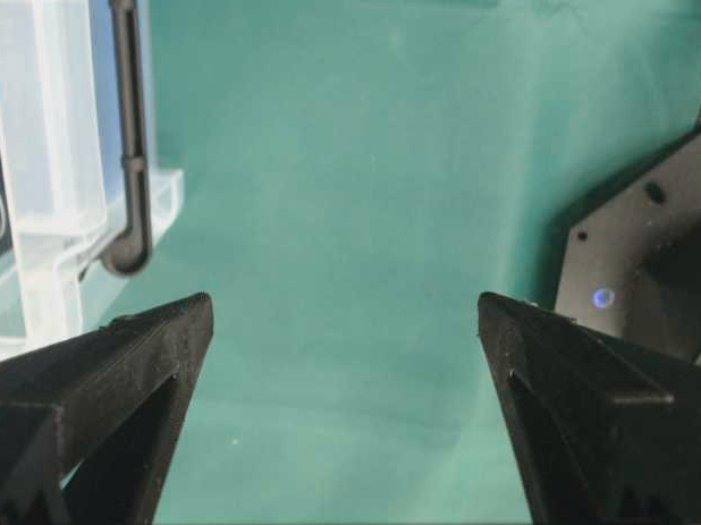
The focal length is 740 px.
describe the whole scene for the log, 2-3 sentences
The view looks down on a green surface, with two dark gripper fingers at the bottom corners. A translucent plastic container with a black bar along it sits at the upper left, partly out of frame. On the right is part of a dark grey angular object with a small blue spot.
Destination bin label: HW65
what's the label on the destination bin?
The destination bin label is HW65.
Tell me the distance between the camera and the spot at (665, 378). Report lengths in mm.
99
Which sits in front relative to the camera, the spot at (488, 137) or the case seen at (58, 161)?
case seen at (58, 161)
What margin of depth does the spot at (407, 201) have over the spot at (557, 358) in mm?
278
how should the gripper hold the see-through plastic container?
gently, by its rigid sides
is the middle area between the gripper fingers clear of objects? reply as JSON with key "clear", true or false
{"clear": true}
